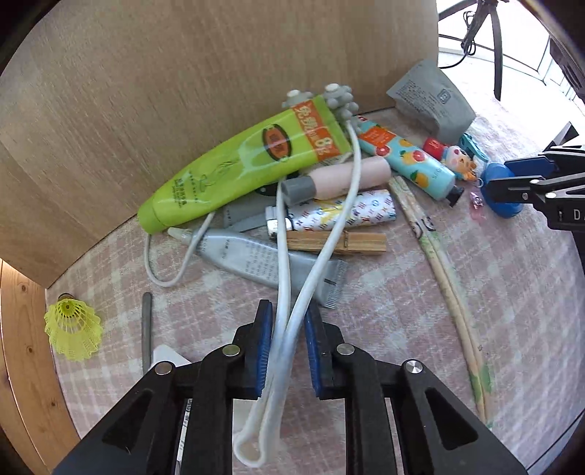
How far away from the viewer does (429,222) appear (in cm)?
13.0

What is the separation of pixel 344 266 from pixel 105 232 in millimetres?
216

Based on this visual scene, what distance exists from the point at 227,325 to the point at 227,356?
0.060 meters

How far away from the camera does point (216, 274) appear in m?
0.142

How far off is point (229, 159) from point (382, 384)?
139 millimetres

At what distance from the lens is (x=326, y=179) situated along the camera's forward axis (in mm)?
123

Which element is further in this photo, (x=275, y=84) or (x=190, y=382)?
(x=275, y=84)

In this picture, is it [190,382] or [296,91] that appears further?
[296,91]

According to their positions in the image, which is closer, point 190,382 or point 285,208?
point 190,382

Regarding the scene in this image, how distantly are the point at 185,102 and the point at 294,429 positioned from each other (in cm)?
21.9

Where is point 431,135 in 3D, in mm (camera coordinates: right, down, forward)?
(118, -94, 142)

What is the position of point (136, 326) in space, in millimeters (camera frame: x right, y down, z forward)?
(-120, 62, 139)

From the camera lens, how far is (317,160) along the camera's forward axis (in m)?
0.122

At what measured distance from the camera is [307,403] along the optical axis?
4.36 inches

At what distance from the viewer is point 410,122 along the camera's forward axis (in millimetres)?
158

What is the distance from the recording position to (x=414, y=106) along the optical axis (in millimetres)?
131

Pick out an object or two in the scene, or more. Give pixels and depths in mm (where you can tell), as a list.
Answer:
- yellow shuttlecock (71, 328)
- wooden clothespin (343, 243): 126 mm
- green tube (237, 164): 126 mm
- table (402, 310): 119 mm
- grey tube (255, 259): 131 mm
- patterned lighter (340, 213): 119 mm

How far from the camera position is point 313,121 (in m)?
0.118
